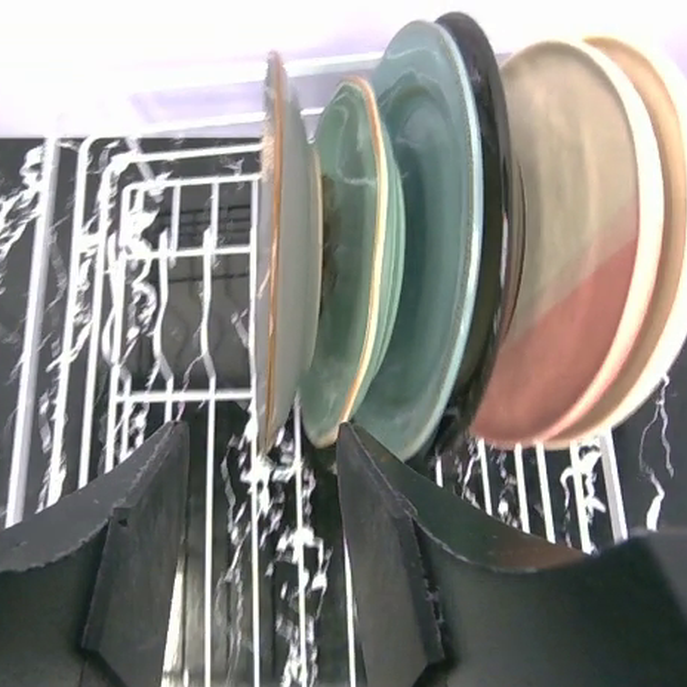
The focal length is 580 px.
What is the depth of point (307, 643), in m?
0.377
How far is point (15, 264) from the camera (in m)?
0.480
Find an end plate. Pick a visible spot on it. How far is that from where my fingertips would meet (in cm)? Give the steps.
Where the fingertips would meet: at (261, 437), depth ≈ 14.9 cm
End plate: at (287, 224), depth ≈ 23.4 cm
Ahead = object depth - fingertip depth = 23.4 - 14.9 = 8.5 cm
Right of the fingertips ≈ 1.0 cm
Down from the fingertips ≈ -7.5 cm
Distance = sqrt(ahead^2 + right^2 + down^2) = sqrt(8.5^2 + 1.0^2 + (-7.5)^2) = 11.4 cm
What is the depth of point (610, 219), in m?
0.238
